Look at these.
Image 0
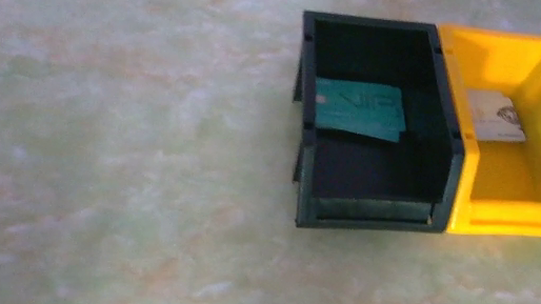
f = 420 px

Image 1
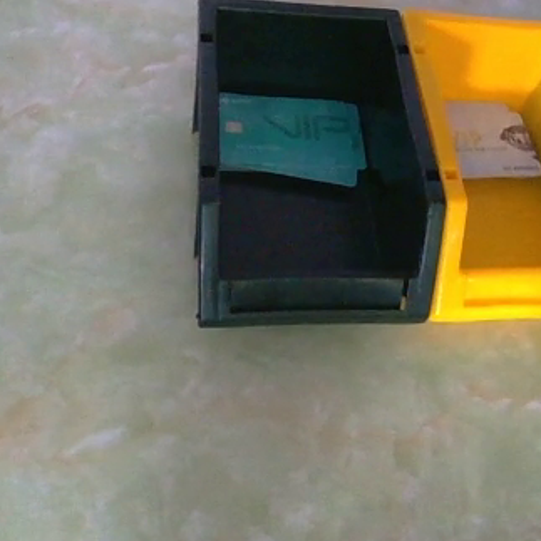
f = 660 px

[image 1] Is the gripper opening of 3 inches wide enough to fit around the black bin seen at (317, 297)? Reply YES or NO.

NO

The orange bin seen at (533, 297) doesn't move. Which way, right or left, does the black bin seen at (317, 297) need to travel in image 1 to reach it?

Right

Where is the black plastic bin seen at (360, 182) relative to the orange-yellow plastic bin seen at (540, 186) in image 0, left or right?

Left

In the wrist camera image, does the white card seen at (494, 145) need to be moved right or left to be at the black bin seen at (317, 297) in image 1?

Left

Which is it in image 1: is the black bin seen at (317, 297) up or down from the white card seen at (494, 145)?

Down

